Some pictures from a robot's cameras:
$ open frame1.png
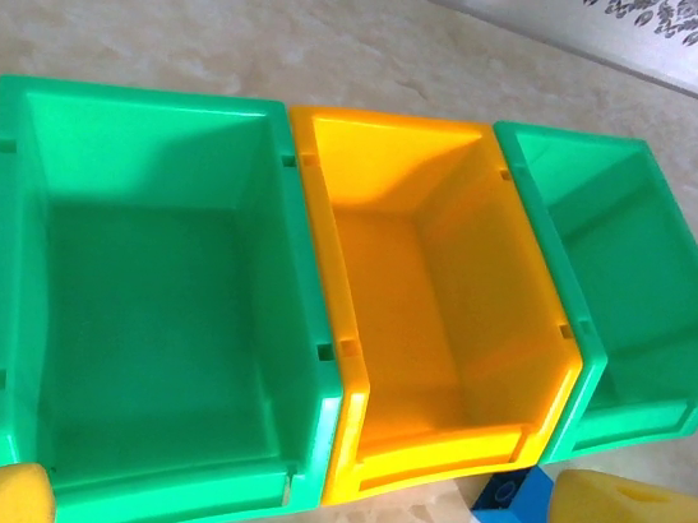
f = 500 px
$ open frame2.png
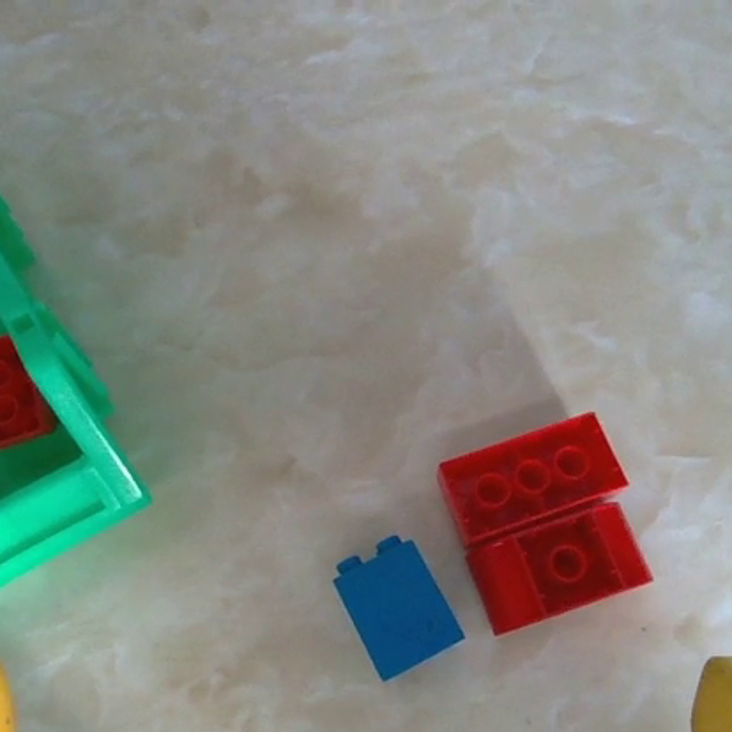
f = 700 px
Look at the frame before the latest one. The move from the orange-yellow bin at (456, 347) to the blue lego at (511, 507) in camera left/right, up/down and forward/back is 0.4 inches to the right, 2.9 inches down and 2.2 inches back.
